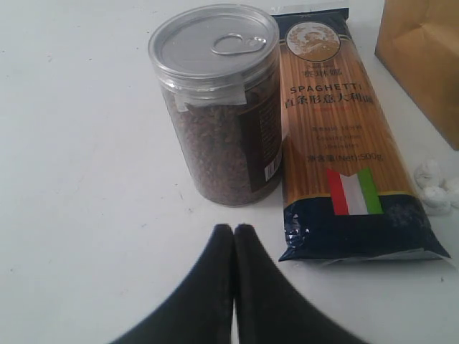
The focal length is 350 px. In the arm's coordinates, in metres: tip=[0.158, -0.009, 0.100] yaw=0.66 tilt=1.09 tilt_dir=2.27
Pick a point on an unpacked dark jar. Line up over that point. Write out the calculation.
Unpacked dark jar: pixel (218, 107)
Spot straight below the gripper: (248, 342)
Offset right in the image: about -0.008 m
Offset up in the image: about 0.091 m
Image right, in the arm's axes = (cos(yaw), sin(yaw)) = (cos(0.66), sin(0.66)) = (0.790, 0.613)
Image up, in the arm's axes = (-sin(yaw), cos(yaw)) = (-0.613, 0.790)
Move = offset right * image right + offset up * image up = -0.008 * (0.790, 0.613) + 0.091 * (-0.613, 0.790) = (-0.062, 0.067) m
New position = tip + move = (0.158, -0.009) + (-0.062, 0.067) = (0.096, 0.058) m
Length of the move = sqrt((-0.062)^2 + 0.067^2) = 0.091 m
Lined up before moving (within 0.02 m)? 0.091 >= 0.02, so no
